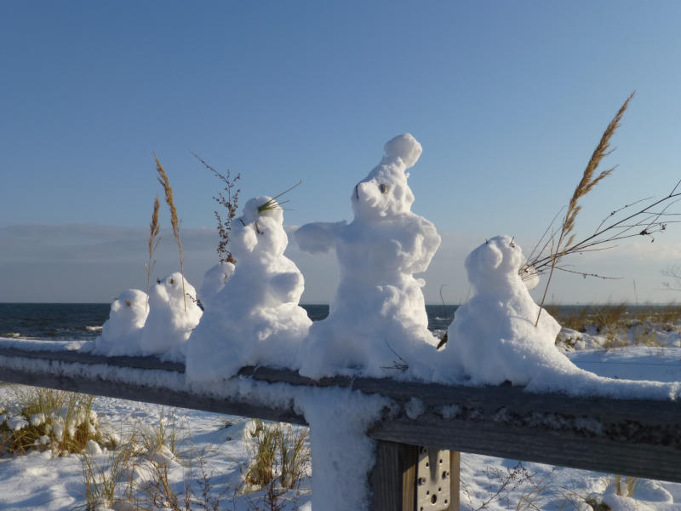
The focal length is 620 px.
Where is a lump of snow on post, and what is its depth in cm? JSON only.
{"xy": [376, 278], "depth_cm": 84.3}
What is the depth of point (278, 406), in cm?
82.4
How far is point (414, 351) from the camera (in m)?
0.76
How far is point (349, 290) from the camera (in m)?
0.84
